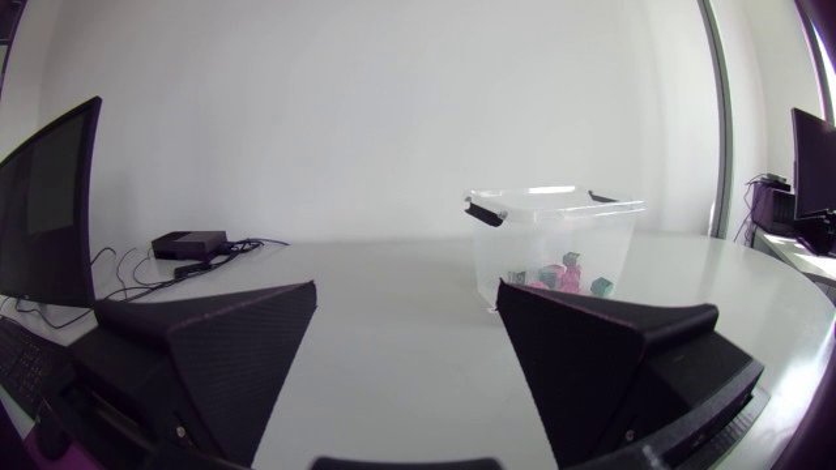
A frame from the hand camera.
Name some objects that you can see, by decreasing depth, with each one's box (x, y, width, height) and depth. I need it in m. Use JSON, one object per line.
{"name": "black box", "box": [152, 231, 75, 30], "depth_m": 0.651}
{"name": "green block", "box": [590, 277, 23, 21], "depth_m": 0.410}
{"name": "green block", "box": [507, 270, 19, 15], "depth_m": 0.387}
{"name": "clear plastic bin", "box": [465, 187, 179, 120], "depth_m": 0.356}

